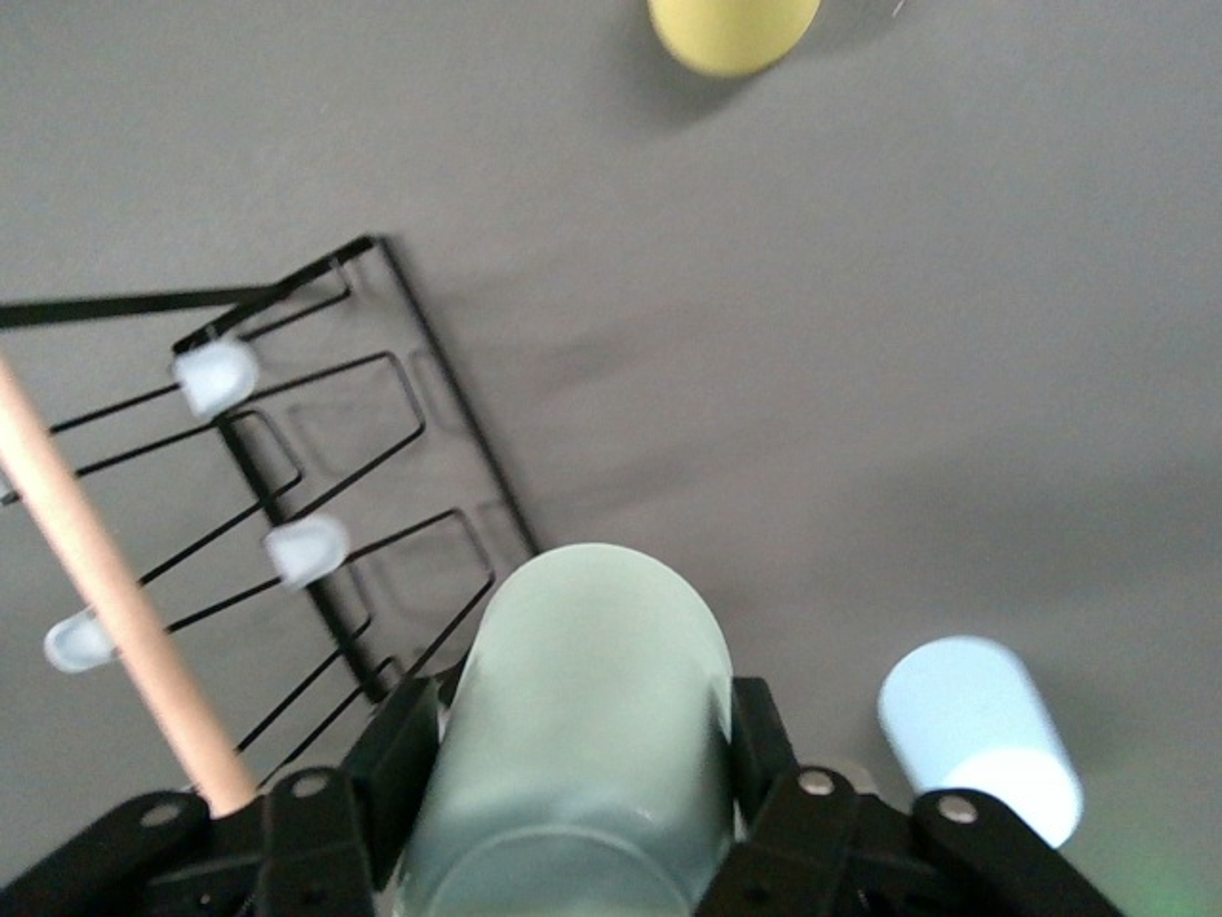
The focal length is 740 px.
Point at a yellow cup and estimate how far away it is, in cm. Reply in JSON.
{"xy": [715, 37], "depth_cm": 29.1}
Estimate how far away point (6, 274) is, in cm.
39.5
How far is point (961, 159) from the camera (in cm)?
32.5
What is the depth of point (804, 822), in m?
0.102
